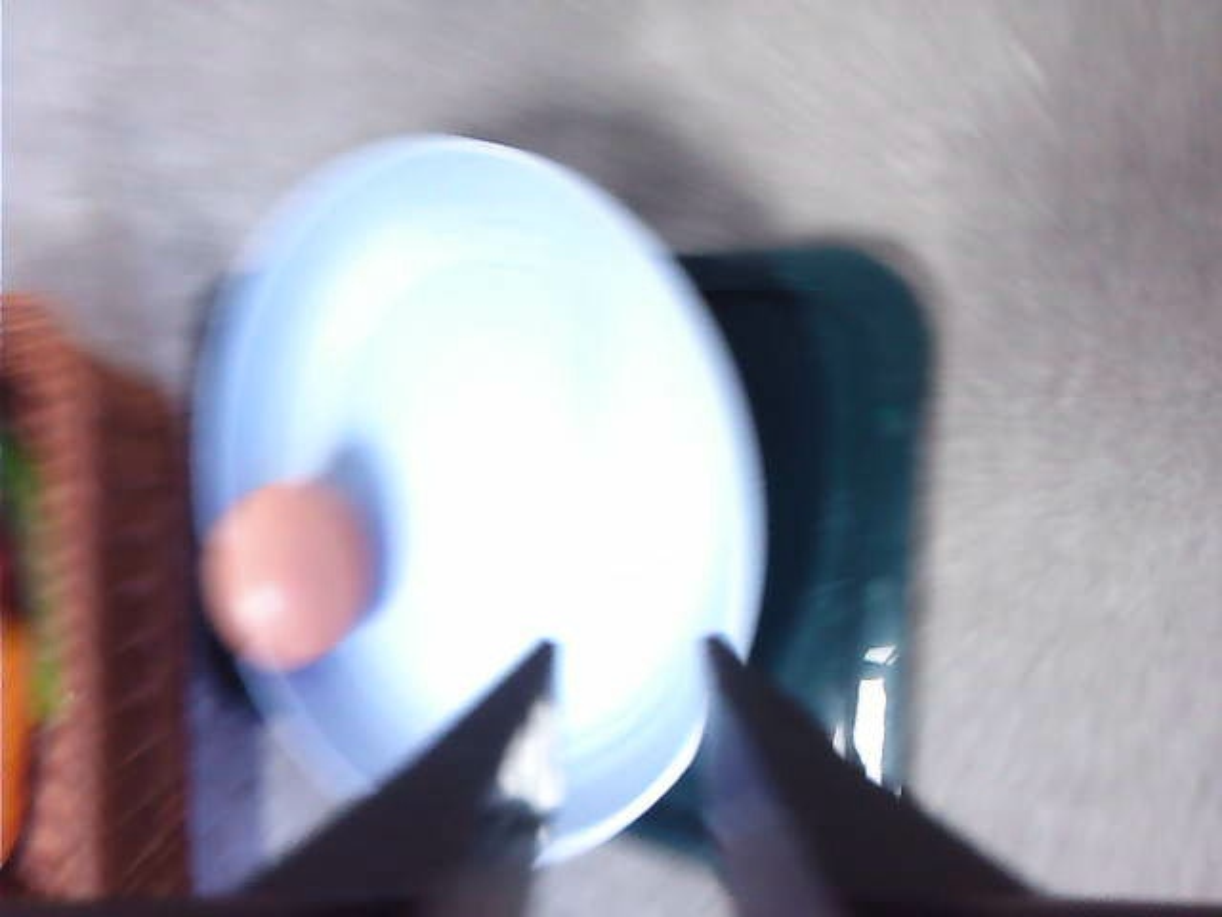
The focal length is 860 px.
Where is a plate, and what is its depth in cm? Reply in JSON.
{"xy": [455, 339], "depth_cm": 25.4}
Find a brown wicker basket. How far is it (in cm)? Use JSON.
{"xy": [104, 831], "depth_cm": 30.2}
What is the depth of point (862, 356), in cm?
20.0
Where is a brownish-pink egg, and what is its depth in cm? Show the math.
Location: (287, 572)
Edge pixels: (226, 512), (346, 632)
Span in pixels = √((346 − 226)² + (632 − 512)²) = 170 px
Actual span ≈ 5.1 cm
Distance from the camera = focal length × actual span ÷ span in pixels = 860 × 5.1 ÷ 170 = 25.8 cm
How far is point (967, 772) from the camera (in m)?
0.197
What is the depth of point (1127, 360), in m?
0.176
